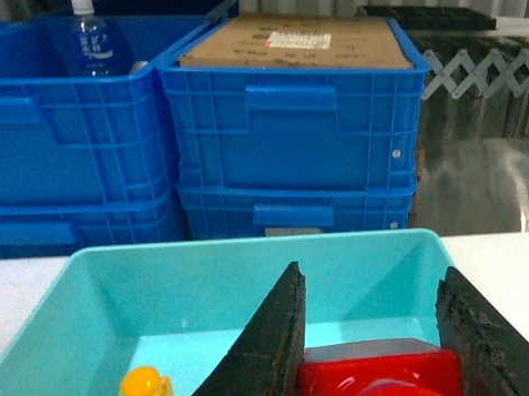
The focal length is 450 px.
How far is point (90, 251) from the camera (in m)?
0.374
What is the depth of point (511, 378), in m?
0.068
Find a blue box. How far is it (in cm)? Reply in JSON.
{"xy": [263, 129], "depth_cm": 53.2}
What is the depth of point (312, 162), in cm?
55.5
